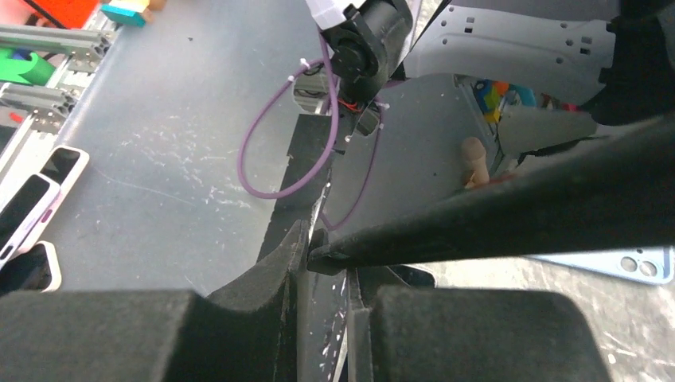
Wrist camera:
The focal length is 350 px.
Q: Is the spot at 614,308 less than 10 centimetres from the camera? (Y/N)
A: N.
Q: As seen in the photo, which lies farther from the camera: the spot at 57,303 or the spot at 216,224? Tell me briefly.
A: That's the spot at 216,224.
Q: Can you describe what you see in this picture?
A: I see a grey work surface with phone-like slabs at the left, dark gripper fingers at the bottom, a black bar reaching in from the right, and white and black robot parts with a looping cable near the top.
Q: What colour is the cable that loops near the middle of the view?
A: The looping cable is purple.
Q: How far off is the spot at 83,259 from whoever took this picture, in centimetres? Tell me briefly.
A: Roughly 44.7 centimetres from the viewpoint.
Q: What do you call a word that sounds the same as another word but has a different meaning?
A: It is called a homophone.
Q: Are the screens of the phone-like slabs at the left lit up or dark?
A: They are dark.
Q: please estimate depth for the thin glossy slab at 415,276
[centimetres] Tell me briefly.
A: 37.0 centimetres, roughly.
